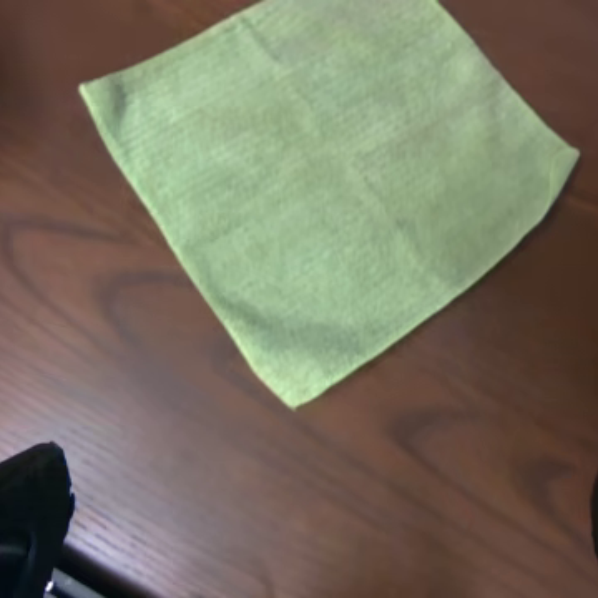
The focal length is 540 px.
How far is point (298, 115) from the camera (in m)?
0.431
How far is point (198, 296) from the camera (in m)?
0.394
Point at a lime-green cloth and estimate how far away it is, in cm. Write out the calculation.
Location: (341, 160)
Endpoints: (178, 255), (479, 51)
Apparent span = √((479 - 178)² + (255 - 51)²) = 364 px
True span ≈ 30.1 cm
Distance = focal length · true span / apparent span = 540 · 30.1 / 364 = 44.7 cm
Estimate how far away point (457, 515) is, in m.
0.360
